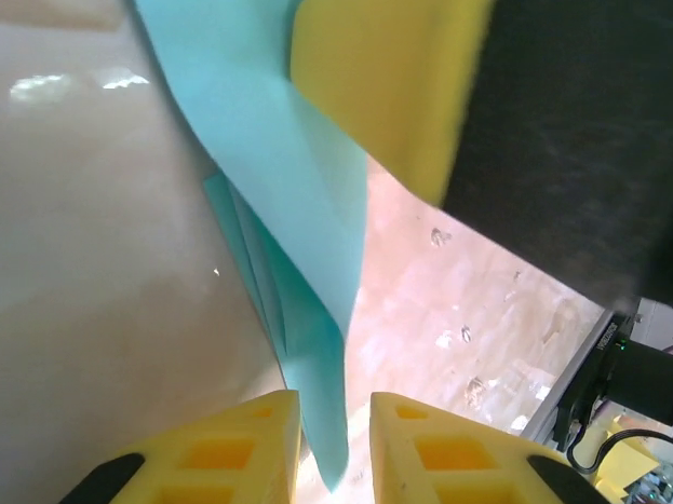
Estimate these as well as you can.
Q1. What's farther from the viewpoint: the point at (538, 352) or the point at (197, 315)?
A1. The point at (538, 352)

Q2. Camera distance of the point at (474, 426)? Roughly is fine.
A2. 7 centimeters

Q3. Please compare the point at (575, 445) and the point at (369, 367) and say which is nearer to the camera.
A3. The point at (369, 367)

